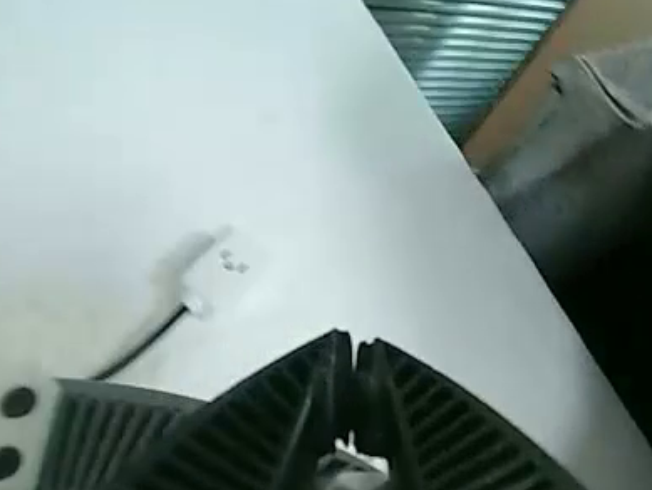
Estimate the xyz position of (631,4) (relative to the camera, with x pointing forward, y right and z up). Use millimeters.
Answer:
(1019, 419, 331)

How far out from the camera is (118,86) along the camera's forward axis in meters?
0.479

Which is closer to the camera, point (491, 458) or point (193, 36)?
point (491, 458)

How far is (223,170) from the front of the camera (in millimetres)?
476

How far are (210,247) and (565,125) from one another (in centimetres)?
24.9

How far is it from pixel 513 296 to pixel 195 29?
290 millimetres

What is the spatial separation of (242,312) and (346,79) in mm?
235

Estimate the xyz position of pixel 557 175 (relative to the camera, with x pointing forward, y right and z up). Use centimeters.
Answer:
(54.1, 16.8, 5.0)

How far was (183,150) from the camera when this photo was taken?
18.56 inches

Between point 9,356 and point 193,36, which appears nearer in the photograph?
point 9,356

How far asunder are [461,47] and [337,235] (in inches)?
28.55

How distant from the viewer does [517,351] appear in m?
0.488

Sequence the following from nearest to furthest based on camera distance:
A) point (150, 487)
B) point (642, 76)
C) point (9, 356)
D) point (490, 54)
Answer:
1. point (150, 487)
2. point (9, 356)
3. point (642, 76)
4. point (490, 54)

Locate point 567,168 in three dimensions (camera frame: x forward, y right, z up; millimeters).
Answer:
(534, 173, 55)

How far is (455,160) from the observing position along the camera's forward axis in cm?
57.7

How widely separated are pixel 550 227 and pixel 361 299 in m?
0.195

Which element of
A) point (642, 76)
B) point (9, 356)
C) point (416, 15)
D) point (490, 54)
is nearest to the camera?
point (9, 356)

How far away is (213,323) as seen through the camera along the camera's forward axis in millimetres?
410

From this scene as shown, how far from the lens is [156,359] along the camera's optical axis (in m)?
0.385

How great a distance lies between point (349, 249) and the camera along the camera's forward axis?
48.1cm

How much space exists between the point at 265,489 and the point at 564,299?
56.3 cm

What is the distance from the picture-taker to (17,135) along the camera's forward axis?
0.429 meters
